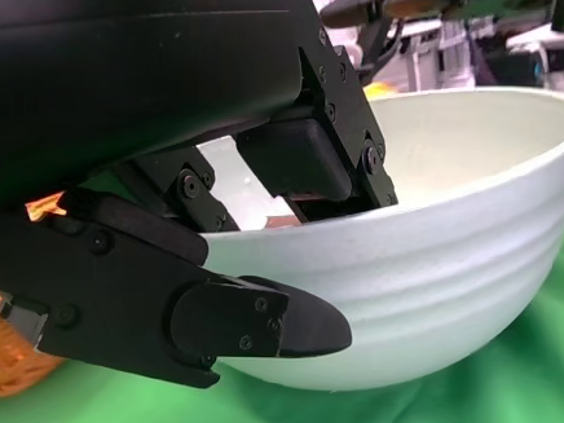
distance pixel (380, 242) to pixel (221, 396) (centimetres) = 14.2
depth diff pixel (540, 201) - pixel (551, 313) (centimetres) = -9.7
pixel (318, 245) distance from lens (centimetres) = 12.1
